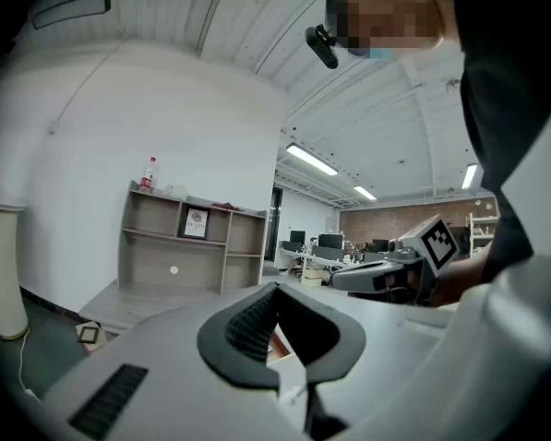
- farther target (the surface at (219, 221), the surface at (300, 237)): the surface at (300, 237)
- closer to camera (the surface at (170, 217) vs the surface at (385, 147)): the surface at (170, 217)
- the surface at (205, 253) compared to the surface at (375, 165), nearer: the surface at (205, 253)
